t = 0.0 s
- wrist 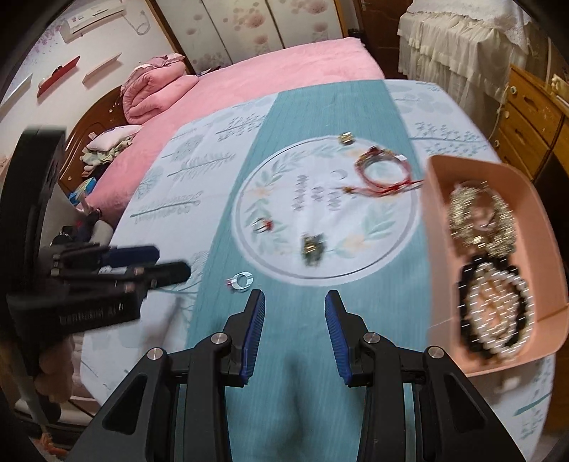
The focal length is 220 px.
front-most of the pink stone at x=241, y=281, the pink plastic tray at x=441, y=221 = The pink plastic tray.
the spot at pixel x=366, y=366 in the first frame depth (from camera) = 0.067 metres.
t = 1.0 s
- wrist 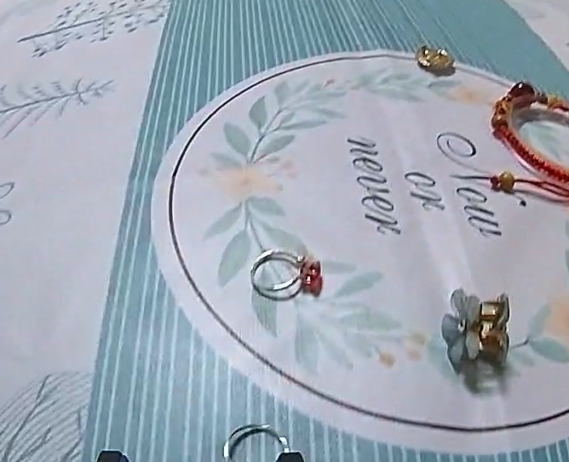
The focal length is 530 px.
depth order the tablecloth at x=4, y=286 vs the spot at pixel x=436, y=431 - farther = The tablecloth at x=4, y=286.
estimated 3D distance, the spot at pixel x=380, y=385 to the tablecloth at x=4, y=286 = 0.131 metres.
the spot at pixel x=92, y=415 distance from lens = 0.132 metres.
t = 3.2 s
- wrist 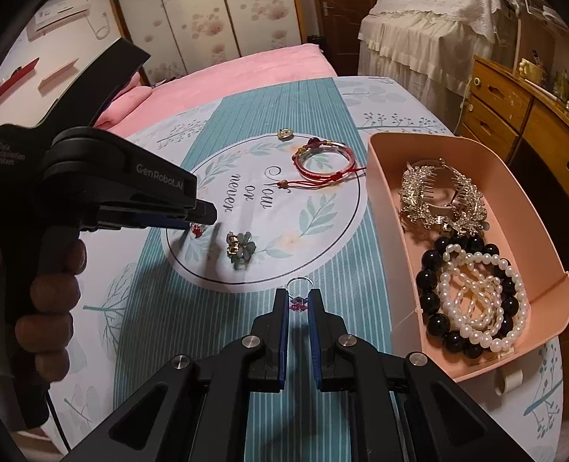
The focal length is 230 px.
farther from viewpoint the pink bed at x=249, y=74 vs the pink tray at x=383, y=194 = The pink bed.
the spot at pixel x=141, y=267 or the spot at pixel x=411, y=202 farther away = The spot at pixel x=141, y=267.
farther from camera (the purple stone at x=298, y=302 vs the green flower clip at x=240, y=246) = The green flower clip.
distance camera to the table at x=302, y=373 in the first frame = 0.145 metres.
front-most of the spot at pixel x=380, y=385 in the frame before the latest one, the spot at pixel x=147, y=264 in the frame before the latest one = The spot at pixel x=380, y=385 in the frame before the latest one.
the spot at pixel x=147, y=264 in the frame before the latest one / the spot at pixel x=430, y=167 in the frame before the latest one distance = 0.113 metres.
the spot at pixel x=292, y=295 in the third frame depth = 0.146 metres.
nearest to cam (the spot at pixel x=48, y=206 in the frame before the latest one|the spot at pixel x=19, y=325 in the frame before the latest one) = The spot at pixel x=19, y=325 in the frame before the latest one.
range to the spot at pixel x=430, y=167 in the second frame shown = 0.199 metres.
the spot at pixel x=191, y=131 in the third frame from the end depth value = 0.433 metres.
